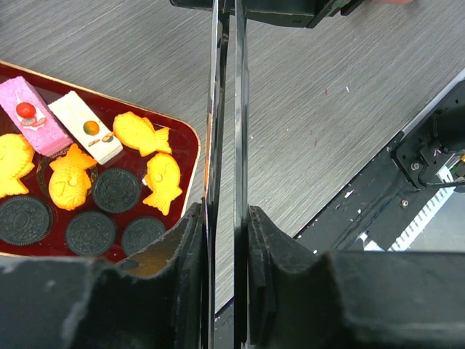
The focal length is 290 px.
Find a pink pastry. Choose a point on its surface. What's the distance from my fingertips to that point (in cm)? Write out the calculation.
Where the fingertips would meet: at (226, 211), depth ~ 14.9 cm
Pink pastry: at (22, 102), depth ~ 23.5 cm
Forward = object depth - fingertip depth = 23.5 - 14.9 = 8.6 cm
Right of the fingertips ~ -17.3 cm
Down from the fingertips ~ -8.0 cm
Straight-line distance = sqrt(forward**2 + right**2 + down**2) = sqrt(8.6**2 + (-17.3)**2 + (-8.0)**2) = 20.9 cm
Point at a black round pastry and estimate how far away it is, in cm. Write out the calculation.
Pixel: (117, 189)
Opposite edges: (92, 190), (141, 190)
Size in pixels = 141 - 92 = 49 px
Actual size ~ 4.6 cm
Depth = focal length * actual size / size in pixels = 290 * 4.6 / 49 = 27.2 cm
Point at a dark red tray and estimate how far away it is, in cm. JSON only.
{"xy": [184, 143], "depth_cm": 31.1}
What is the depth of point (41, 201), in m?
0.265
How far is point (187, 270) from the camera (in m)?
0.077
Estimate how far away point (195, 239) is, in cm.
9.7
